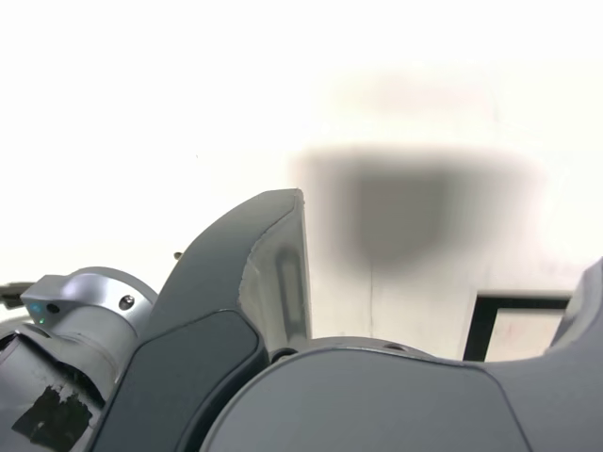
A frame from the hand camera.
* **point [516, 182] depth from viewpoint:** 0.233 m
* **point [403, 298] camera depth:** 0.287 m
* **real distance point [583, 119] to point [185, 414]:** 0.255 m
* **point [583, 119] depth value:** 0.210 m
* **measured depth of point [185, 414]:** 0.058 m
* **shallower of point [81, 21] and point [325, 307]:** Point [81, 21]
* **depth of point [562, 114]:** 0.211 m
